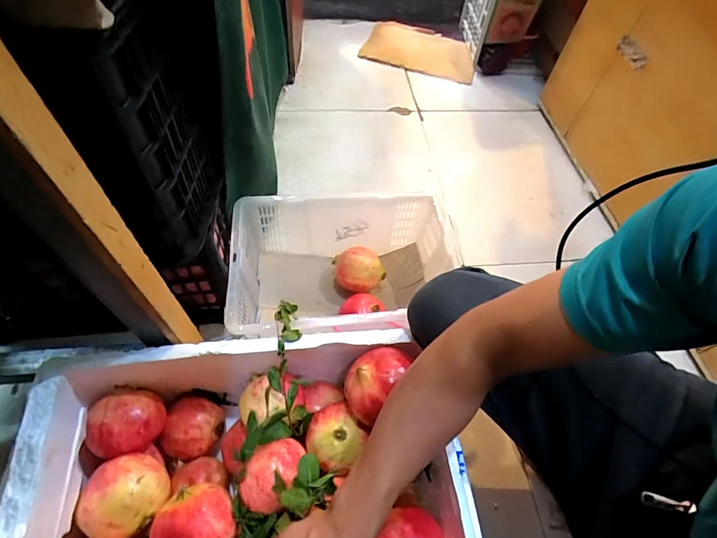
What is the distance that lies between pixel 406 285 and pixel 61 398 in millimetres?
622

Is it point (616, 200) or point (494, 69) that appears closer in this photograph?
point (616, 200)

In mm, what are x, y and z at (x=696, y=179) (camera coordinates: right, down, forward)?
(225, -59, 259)

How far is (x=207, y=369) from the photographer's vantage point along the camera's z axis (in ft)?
1.896

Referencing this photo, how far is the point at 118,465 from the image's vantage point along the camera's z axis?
500 millimetres

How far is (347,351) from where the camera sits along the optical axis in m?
0.568

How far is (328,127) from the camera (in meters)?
1.207

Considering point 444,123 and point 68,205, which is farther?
point 444,123

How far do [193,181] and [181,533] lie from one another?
17.41 inches

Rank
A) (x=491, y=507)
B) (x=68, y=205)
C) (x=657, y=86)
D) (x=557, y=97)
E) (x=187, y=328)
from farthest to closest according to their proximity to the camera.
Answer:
(x=557, y=97) → (x=657, y=86) → (x=491, y=507) → (x=187, y=328) → (x=68, y=205)

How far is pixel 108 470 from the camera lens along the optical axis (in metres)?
0.495

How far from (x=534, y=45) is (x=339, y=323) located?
1337 mm

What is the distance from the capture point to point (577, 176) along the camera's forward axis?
3.667 feet

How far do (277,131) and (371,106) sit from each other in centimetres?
32.5

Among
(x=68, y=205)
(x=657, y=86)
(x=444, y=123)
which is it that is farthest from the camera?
(x=444, y=123)

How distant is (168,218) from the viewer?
488 mm

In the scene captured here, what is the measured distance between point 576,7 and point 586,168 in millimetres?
655

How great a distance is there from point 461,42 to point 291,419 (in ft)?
5.311

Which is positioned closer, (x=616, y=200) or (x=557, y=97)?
(x=616, y=200)

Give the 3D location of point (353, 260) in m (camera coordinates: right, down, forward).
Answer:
(-0.011, -0.017, 0.813)

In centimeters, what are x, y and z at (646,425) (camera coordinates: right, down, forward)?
(29.2, 15.9, 39.4)

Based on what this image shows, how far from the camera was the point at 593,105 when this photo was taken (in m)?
1.000

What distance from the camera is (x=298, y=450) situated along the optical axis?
0.528 metres
